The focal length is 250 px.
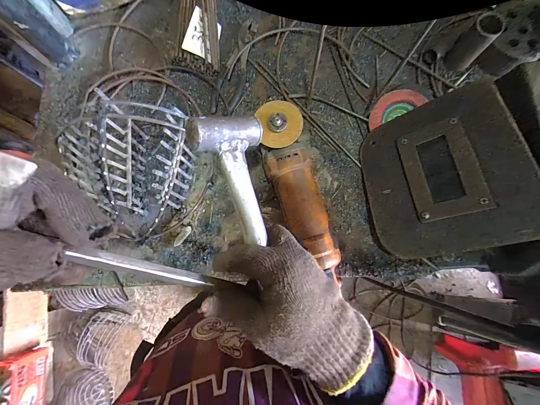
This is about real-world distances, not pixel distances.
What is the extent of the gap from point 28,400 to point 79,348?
0.212 metres

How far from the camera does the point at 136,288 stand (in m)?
1.230

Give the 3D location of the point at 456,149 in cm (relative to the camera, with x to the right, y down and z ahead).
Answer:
(24.9, -7.0, 32.8)

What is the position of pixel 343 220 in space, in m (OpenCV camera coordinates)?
(0.122, 0.031, 0.411)

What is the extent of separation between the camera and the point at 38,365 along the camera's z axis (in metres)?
1.041

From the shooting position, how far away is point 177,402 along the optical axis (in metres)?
0.220

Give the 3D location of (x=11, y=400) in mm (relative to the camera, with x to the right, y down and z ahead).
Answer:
(-979, 750, 933)

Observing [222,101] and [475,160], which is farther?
[222,101]

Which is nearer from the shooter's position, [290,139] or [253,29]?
[290,139]

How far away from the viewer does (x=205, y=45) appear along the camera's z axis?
447mm

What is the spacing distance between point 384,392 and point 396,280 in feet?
3.808

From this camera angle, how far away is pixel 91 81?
0.469 metres

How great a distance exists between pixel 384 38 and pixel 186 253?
0.531 metres

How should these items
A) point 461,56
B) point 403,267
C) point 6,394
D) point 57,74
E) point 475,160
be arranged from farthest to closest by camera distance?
point 6,394, point 57,74, point 461,56, point 403,267, point 475,160

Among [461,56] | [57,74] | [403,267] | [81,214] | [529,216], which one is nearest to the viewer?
[81,214]

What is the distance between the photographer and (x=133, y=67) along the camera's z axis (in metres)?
0.475

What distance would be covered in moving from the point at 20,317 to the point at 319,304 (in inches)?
56.24

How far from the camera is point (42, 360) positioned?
1063 millimetres

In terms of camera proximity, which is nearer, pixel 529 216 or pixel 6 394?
pixel 529 216

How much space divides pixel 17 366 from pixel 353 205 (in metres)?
1.420

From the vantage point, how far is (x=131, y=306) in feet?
3.991

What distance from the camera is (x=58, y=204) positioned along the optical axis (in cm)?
14.3

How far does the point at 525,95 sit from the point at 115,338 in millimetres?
1542
